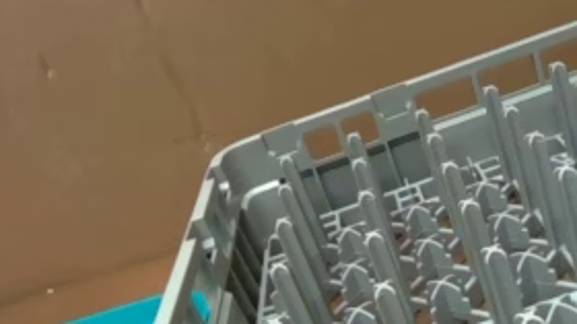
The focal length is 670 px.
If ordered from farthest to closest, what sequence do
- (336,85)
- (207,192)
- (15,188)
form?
(15,188) > (336,85) > (207,192)

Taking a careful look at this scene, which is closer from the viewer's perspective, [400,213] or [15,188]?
[400,213]

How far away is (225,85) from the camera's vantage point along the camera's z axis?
23.73 inches

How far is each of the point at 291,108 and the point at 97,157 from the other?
0.187 m

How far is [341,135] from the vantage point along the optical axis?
54.3 centimetres

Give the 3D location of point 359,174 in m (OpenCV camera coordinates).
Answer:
(0.059, 0.010, 0.544)

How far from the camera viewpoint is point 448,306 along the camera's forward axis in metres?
0.384

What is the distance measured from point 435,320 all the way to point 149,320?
25.8 cm

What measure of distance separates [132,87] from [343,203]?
8.37 inches

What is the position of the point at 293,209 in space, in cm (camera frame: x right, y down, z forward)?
(0.6, 3.7, 52.5)

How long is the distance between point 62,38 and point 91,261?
8.77 inches

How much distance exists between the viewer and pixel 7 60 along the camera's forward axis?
0.611 meters

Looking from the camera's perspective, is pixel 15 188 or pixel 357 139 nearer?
pixel 357 139

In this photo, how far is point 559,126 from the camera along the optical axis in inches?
20.06

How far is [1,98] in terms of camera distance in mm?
624

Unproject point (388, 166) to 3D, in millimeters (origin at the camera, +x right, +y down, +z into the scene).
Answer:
(84, 4, 548)

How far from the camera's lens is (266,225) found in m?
0.544

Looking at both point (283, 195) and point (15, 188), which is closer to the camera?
point (283, 195)

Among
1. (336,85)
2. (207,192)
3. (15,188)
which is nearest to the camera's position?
(207,192)

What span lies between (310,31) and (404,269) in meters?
0.232

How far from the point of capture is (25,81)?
61.6cm

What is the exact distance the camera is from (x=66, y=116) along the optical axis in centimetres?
62.7

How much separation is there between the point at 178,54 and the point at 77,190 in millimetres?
170
